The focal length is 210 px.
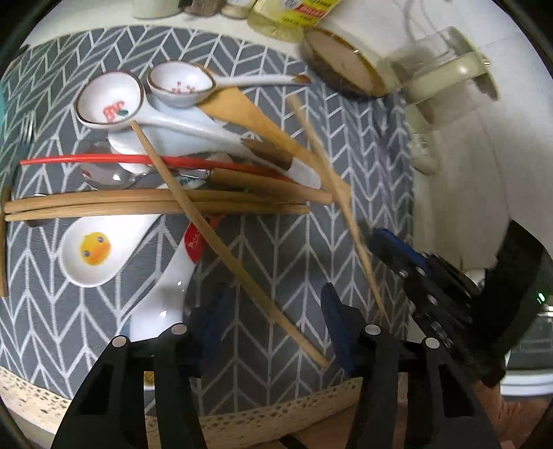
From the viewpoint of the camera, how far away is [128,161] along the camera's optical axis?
0.349ft

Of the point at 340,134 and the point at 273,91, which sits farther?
the point at 340,134

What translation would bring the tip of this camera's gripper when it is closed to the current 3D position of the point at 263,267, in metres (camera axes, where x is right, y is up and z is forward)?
(-0.009, 0.010, 0.023)

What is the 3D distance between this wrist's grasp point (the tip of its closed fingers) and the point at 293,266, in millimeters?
38

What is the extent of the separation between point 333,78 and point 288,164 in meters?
0.152

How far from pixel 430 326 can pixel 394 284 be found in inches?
5.27

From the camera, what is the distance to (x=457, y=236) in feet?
0.914

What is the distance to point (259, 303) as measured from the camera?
14.6 centimetres

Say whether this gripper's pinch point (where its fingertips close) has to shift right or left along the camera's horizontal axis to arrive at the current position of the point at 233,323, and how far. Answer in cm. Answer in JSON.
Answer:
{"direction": "left", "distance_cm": 2.9}

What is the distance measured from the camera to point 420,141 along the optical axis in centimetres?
25.8

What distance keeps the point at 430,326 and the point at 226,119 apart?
20.9 centimetres

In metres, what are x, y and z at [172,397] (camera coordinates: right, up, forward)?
(-0.030, -0.047, 0.042)

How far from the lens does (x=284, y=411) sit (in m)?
0.140

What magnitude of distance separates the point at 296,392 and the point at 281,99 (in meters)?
0.277

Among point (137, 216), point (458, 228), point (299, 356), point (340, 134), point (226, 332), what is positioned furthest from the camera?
point (458, 228)

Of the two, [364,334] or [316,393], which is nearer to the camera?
[364,334]

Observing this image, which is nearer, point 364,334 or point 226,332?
point 364,334

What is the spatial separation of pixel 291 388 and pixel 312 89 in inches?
12.19

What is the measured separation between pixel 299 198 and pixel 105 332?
16.9cm

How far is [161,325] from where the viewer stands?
109 millimetres

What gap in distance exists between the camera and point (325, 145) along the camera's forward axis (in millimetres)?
198

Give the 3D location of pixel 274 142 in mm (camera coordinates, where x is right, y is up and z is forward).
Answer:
(-1, 75, 165)

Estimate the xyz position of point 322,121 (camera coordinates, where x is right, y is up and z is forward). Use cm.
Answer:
(5.0, 12.0, 20.2)

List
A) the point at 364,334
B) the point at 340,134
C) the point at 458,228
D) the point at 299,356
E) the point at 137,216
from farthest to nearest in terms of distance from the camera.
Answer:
the point at 458,228 → the point at 340,134 → the point at 299,356 → the point at 137,216 → the point at 364,334

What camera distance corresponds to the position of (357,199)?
20.8 cm

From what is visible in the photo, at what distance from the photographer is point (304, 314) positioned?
0.164 m

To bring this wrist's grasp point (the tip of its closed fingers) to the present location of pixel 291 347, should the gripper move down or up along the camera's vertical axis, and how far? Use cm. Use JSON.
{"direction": "down", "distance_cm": 5.8}
